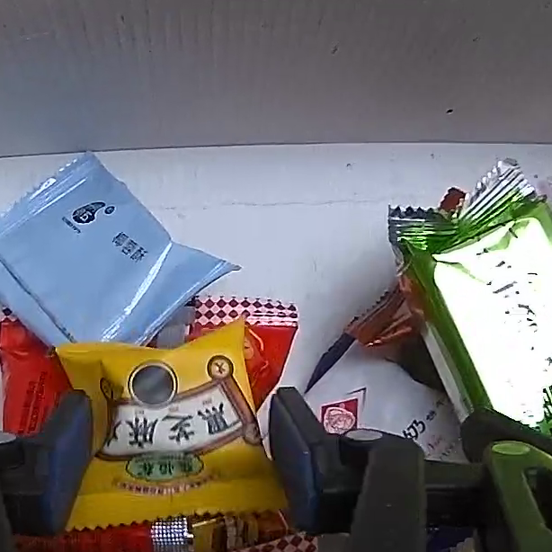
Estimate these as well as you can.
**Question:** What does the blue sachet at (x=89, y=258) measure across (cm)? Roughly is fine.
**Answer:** 5

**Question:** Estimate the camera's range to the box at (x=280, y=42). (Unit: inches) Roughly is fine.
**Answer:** 7

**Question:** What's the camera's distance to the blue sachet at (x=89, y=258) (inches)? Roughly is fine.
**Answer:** 8

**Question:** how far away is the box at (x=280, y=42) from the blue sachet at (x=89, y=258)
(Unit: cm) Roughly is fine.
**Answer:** 9

